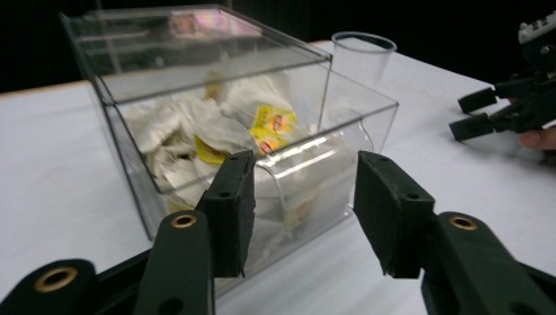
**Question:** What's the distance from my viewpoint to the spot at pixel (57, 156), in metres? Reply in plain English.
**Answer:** From where the picture was taken, the spot at pixel (57, 156) is about 0.270 metres away.

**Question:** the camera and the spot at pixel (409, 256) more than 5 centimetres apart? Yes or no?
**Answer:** Yes.

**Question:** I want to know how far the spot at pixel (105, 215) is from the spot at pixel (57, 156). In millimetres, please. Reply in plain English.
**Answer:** Measured in 3D, the distance from the spot at pixel (105, 215) to the spot at pixel (57, 156) is 102 millimetres.

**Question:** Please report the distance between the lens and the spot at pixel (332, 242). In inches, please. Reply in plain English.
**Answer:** The camera is separated from the spot at pixel (332, 242) by 8.5 inches.

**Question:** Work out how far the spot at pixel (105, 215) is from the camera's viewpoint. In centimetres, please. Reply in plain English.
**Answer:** Relative to the camera, the spot at pixel (105, 215) sits at a depth of 22.1 centimetres.

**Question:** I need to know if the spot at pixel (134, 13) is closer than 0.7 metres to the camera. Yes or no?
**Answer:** Yes.

